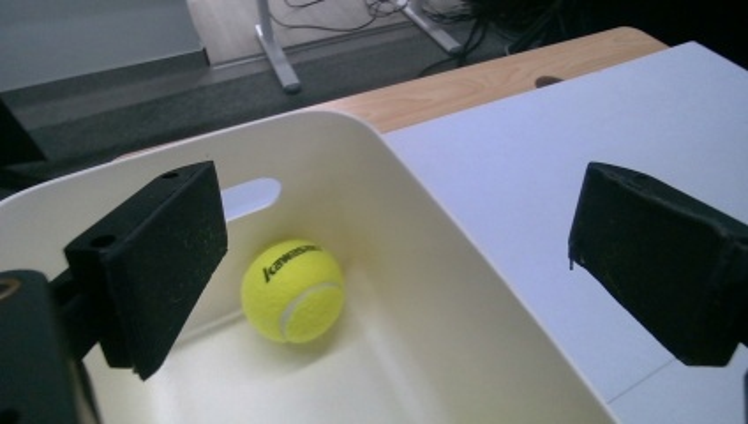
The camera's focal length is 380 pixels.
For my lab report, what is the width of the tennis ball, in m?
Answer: Approx. 0.064 metres
